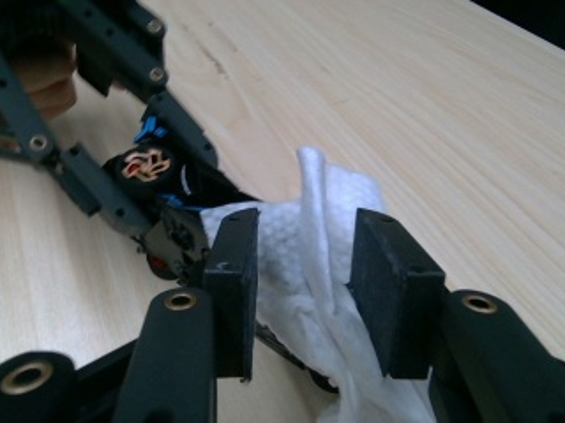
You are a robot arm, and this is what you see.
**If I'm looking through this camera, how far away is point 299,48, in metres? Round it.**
Point 299,48 sits about 0.34 metres away.

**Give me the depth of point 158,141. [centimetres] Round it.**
Roughly 15 centimetres.

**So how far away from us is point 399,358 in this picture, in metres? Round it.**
It's about 0.07 metres away.

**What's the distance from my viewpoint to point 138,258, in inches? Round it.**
7 inches, roughly.

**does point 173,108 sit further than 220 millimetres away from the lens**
No

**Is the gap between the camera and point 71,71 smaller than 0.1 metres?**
No

